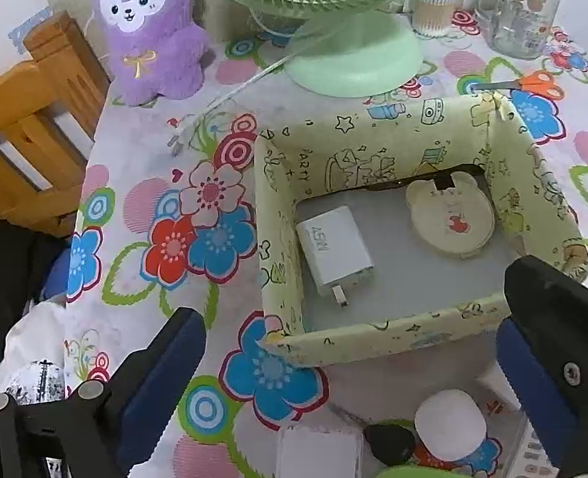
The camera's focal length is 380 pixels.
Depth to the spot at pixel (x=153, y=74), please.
Approximately 15.6 in.
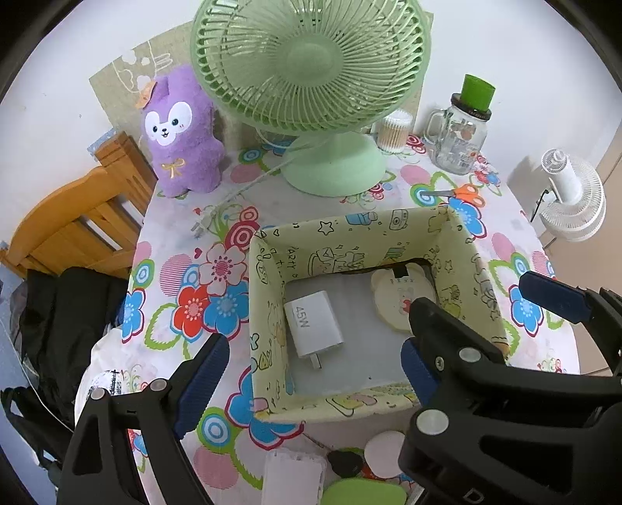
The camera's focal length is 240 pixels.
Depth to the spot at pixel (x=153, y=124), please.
Approximately 10.0 in.
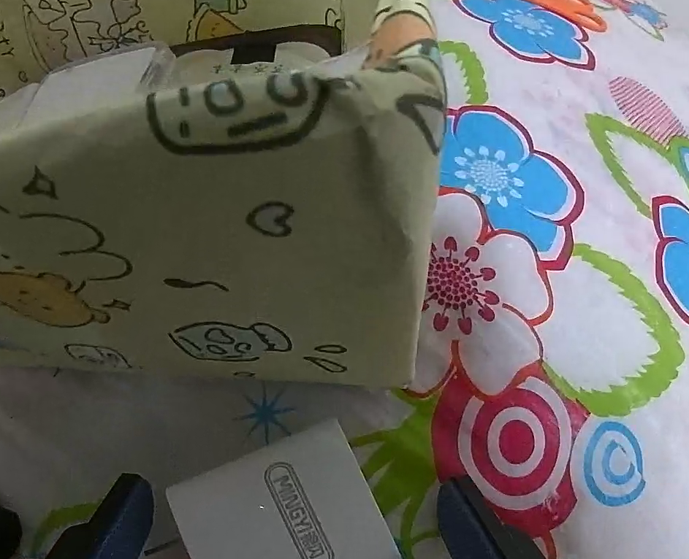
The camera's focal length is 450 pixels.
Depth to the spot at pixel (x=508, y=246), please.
Approximately 5.9 in.
